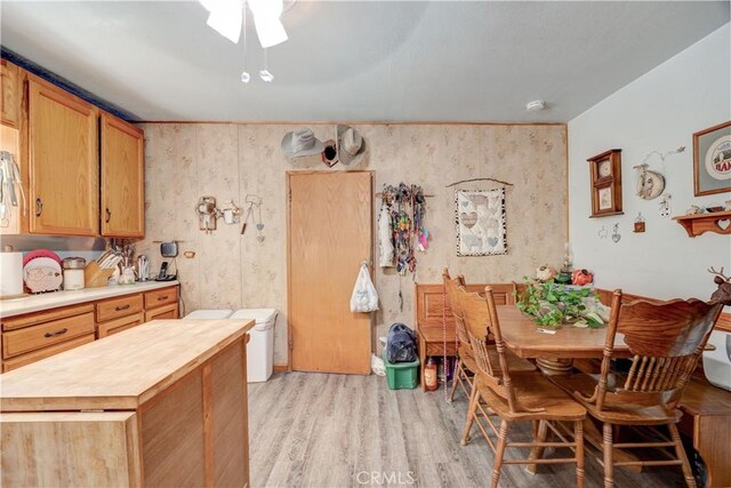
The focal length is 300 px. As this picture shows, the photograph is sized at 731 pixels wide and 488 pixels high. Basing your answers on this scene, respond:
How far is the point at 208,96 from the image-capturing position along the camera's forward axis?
2477 mm

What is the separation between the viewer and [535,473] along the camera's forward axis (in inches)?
65.1

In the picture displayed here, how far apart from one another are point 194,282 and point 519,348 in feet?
9.62

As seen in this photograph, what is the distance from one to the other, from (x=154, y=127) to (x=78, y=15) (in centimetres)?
147

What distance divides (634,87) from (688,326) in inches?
79.7

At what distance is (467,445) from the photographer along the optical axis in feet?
6.16

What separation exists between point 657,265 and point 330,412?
2628 millimetres

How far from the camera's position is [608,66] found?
211 cm

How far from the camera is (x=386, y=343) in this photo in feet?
9.18

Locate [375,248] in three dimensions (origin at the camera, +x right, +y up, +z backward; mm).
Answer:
(98, -46, -3006)

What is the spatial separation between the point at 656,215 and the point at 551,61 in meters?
1.34

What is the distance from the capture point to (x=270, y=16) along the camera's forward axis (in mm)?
1389

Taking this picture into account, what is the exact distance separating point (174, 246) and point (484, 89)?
319 centimetres

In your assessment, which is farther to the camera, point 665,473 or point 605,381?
point 665,473

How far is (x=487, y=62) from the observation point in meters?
2.04

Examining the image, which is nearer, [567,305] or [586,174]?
[567,305]

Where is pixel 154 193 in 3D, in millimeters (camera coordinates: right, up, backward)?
(-2115, 504, -2986)

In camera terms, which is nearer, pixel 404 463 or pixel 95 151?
pixel 404 463

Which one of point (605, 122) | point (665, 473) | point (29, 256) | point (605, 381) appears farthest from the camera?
point (605, 122)

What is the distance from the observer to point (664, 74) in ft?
6.79

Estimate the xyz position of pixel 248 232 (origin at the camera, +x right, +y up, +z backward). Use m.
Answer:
(-1.19, 0.12, -3.02)

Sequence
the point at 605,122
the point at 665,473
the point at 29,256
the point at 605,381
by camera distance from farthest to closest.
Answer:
1. the point at 605,122
2. the point at 29,256
3. the point at 665,473
4. the point at 605,381

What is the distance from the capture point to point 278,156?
3.00 metres
